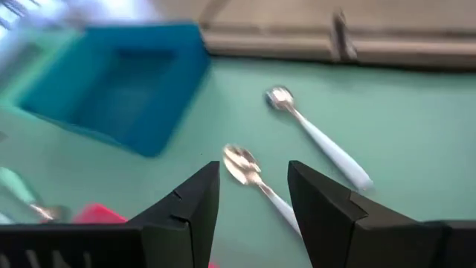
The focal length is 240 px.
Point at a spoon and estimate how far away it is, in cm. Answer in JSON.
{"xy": [280, 100], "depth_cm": 24.9}
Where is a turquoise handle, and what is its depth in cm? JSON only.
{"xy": [12, 182], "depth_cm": 28.5}
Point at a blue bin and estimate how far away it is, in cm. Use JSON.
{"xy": [114, 89], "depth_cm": 32.6}
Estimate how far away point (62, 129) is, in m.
0.30
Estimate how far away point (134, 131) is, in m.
0.23
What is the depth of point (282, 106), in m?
0.25
